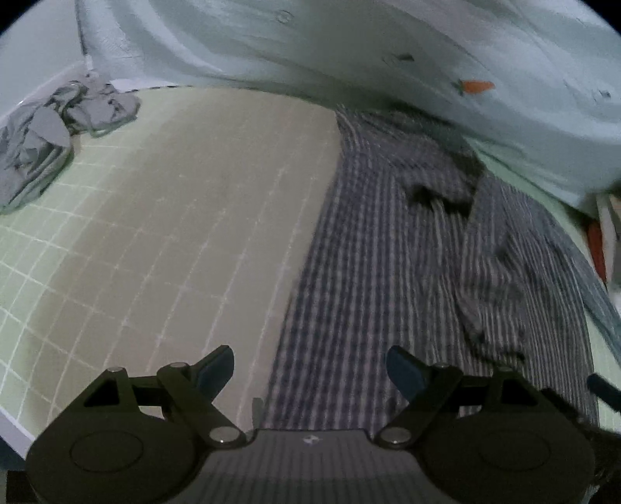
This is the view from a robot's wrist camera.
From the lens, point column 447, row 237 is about 296 mm away.
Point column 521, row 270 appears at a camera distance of 317 mm.
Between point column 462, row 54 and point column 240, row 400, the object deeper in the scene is point column 462, row 54.
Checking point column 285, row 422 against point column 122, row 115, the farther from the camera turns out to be point column 122, row 115.
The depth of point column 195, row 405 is 72 mm.
